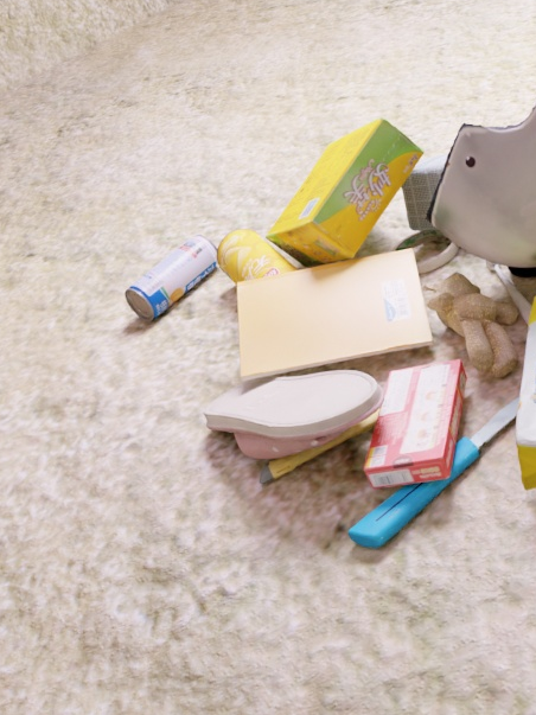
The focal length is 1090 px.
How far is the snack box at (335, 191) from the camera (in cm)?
132.4
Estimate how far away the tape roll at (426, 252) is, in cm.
132.1
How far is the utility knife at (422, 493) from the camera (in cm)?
97.7
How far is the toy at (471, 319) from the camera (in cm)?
111.9
